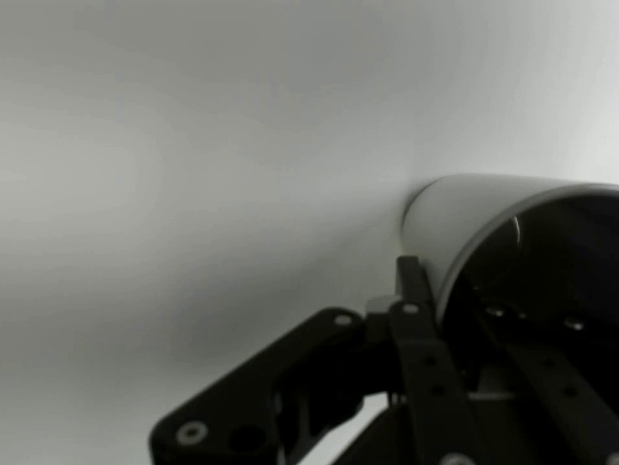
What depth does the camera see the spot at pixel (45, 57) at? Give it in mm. approx. 257 millimetres
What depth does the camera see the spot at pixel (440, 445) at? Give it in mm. approx. 72 millimetres
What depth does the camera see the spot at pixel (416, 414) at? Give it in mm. approx. 81 millimetres
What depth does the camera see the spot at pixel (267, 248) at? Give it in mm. approx. 261 millimetres
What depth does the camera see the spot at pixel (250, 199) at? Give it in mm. approx. 258 millimetres
